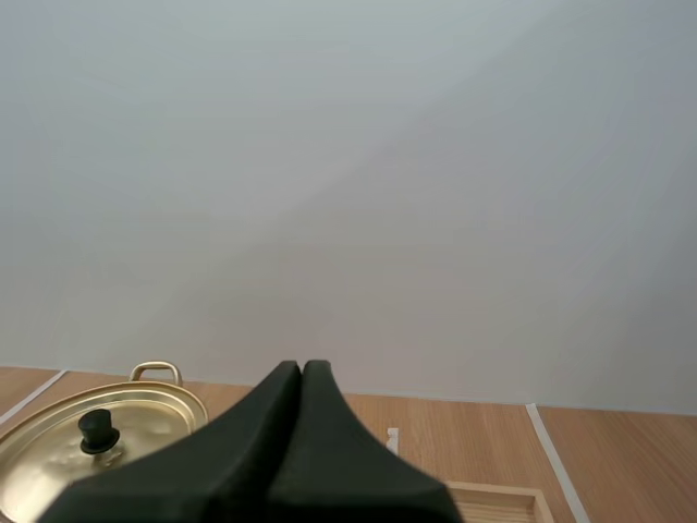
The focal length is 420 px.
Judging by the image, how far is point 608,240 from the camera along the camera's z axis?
0.43 metres

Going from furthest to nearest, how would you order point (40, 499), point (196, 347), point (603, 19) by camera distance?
point (196, 347) > point (603, 19) > point (40, 499)

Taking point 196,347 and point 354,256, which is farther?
point 196,347

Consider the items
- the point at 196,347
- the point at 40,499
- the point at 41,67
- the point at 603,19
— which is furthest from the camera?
the point at 196,347

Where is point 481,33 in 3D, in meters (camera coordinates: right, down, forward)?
(0.118, -0.210, 0.377)

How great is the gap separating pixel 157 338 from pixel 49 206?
199 mm

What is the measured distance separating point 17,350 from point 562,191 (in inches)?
27.82

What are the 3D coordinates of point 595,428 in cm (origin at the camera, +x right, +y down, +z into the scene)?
(26.9, 18.0, 46.2)

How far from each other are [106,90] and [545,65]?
0.43 metres

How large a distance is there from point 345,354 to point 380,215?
0.18 m

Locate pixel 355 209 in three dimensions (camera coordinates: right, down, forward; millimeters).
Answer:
(5, -59, 447)

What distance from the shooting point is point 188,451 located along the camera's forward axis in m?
0.06

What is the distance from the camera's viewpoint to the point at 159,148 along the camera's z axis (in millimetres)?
448

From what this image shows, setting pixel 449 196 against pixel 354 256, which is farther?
pixel 354 256

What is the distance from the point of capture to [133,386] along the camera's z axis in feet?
1.34

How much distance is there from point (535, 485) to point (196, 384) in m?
0.41

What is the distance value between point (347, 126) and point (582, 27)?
0.735 feet

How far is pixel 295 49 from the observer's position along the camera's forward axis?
1.309ft

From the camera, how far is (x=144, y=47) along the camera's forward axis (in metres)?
0.41

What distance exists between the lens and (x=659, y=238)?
0.42 metres

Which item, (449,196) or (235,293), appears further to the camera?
(235,293)

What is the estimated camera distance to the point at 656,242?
42.1cm

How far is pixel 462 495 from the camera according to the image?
1.182 feet
